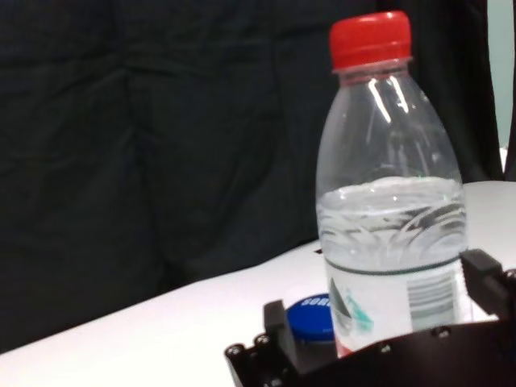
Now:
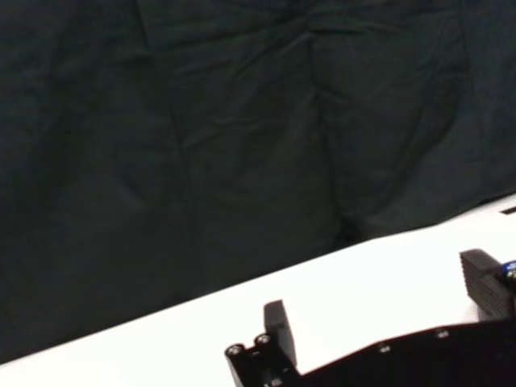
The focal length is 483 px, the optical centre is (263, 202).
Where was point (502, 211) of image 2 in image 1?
[316, 251]
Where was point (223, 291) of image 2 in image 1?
[21, 350]
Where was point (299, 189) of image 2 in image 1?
[115, 232]
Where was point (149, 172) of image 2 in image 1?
out of view
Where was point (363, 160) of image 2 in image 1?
[185, 202]
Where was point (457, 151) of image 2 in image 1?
[275, 194]
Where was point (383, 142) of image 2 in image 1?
[204, 184]
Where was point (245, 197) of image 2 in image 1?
[49, 241]
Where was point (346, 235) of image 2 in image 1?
[169, 279]
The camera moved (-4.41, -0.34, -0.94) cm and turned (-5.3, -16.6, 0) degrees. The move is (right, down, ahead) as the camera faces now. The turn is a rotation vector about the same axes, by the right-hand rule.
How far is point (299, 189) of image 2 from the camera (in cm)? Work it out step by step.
In image 1: (115, 232)
Lens distortion: small
With the camera's turn undone = (115, 232) rotated by (5.3, 16.6, 0) degrees = (260, 187)
Disparity in x = 260 - 299 = -39 px
Pixels from centre = 260 - 263 = -3 px
Depth = (focal length * move right - pixels from centre * move ahead) / disparity = (483 * (-4.41) - (-3) * (-0.94)) / (-39) = (-2130.03 - 2.82) / (-39) = -2132.85 / (-39) = 54.7 cm
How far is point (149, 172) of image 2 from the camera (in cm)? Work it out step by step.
In image 1: out of view, so can't triangulate
Estimated depth ≈ 48.1 cm
